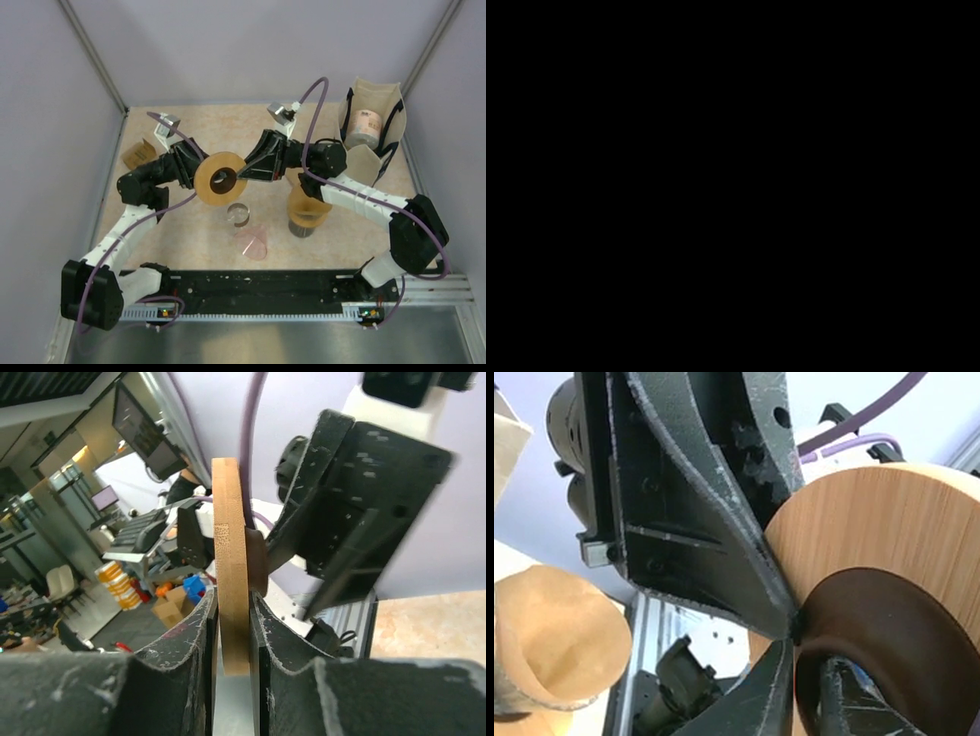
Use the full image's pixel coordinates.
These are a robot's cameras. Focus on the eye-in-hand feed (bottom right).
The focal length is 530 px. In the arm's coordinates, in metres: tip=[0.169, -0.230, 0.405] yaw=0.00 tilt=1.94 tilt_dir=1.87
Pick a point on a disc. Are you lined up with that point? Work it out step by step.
Disc: at (955, 548)
Spot straight below the gripper: (803, 656)
Gap right in the image ~ 0.001 m
Gap up in the image ~ -0.024 m, after correcting for the viewing angle (in raw pixels, the point is above the landing spot)
Image right, in the arm's axes = (cos(yaw), sin(yaw)) = (cos(0.00), sin(0.00)) = (1.000, 0.000)
Image up, in the arm's axes = (-sin(yaw), cos(yaw)) = (0.000, 1.000)
Move = gap right * image right + gap up * image up = 0.001 * (1.000, 0.000) + (-0.024) * (0.000, 1.000) = (0.001, -0.024) m
Target = tip + move = (0.169, -0.230) + (0.001, -0.024) = (0.170, -0.254) m
Length of the move = sqrt(0.001**2 + (-0.024)**2) = 0.024 m
Lined up (within 0.02 m)? 0.024 >= 0.02, so no
